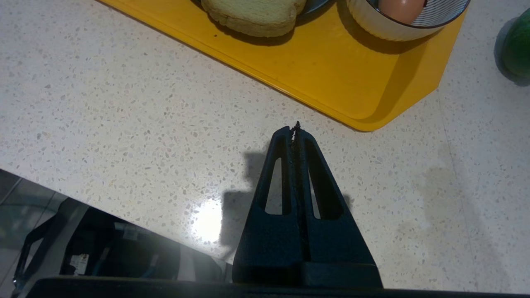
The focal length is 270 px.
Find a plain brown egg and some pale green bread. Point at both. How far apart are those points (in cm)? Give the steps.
Plain brown egg: at (403, 15), depth ≈ 24.0 cm
Pale green bread: at (260, 18), depth ≈ 22.9 cm
Offset in the image plane ≈ 13.1 cm
Depth offset = 24.0 - 22.9 = 1.1 cm
Total distance = √(offset in the image plane² + depth offset²) = √(13.1² + 1.1²) = 13.1 cm
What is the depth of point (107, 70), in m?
0.259
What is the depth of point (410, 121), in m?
0.272
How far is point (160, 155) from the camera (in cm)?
24.9
